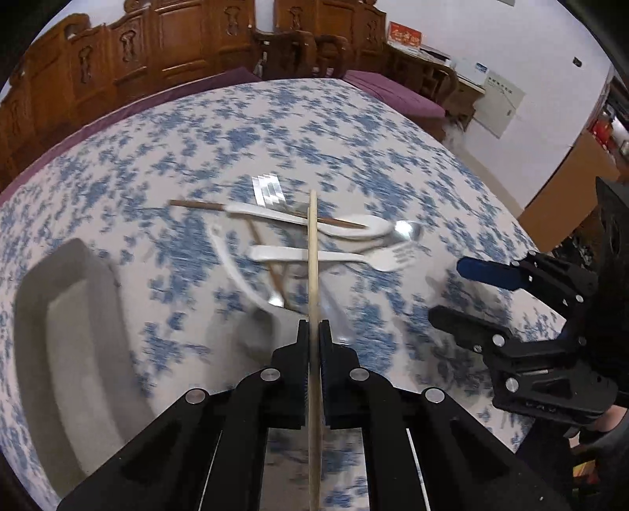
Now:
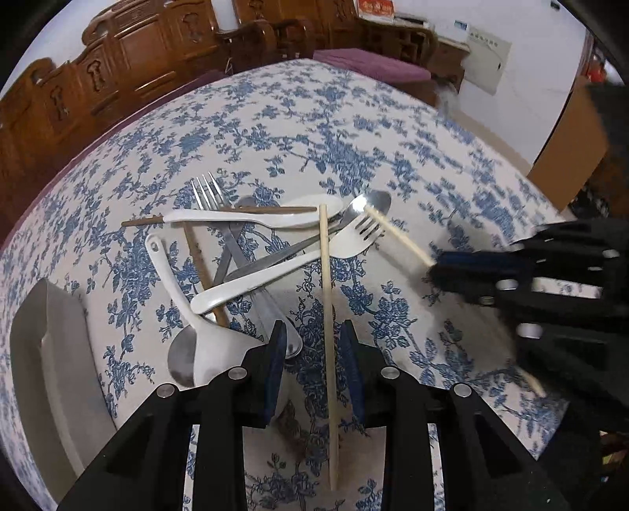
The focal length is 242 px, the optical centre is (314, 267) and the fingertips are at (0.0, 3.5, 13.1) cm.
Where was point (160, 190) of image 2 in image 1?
[211, 177]
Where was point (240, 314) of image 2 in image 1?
[302, 304]
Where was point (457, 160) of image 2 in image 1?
[468, 203]
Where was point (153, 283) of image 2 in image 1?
[209, 266]
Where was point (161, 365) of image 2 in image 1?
[220, 346]
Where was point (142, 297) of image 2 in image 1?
[196, 278]
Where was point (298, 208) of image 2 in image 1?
[351, 223]
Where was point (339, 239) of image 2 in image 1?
[383, 255]
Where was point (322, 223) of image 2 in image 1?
[369, 239]
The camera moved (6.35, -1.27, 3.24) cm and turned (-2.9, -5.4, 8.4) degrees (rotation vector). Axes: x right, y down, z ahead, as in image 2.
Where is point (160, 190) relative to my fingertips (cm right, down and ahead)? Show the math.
In image 1: (211, 177)
Lens distortion: too large to triangulate
Depth ≈ 22.4 cm
Right of the camera ≈ -17.5 cm
Down from the camera ≈ -8.8 cm
Offset = (right, down, depth) − fingertips = (-17.5, -8.8, 22.4) − (0.0, 3.5, 13.1) = (-17.5, -12.3, 9.3) cm
If I closed now, would that point be between the fingertips? no
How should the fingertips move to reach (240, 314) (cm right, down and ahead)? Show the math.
In image 1: (302, 304)
Lens distortion: small
With the camera's turn undone = (302, 304) rotated by (2.9, 5.4, -8.4) degrees = (329, 291)
Shift in x = 329 − 240 = 89 px
Pixels from centre = 329 − 314 = 15 px
Depth = (focal length × move right − pixels from centre × move ahead) / shift = (242 × 6.35 − 15 × 3.24) / 89 = (1536.7 − 48.6) / 89 = 1488.1 / 89 = 16.7 cm
Right of the camera ≈ -5.4 cm
Down from the camera ≈ 3.4 cm
Offset = (right, down, depth) − fingertips = (-5.4, 3.4, 16.7) − (0.0, 3.5, 13.1) = (-5.4, -0.1, 3.6) cm
If I closed now, would that point be between the fingertips? no
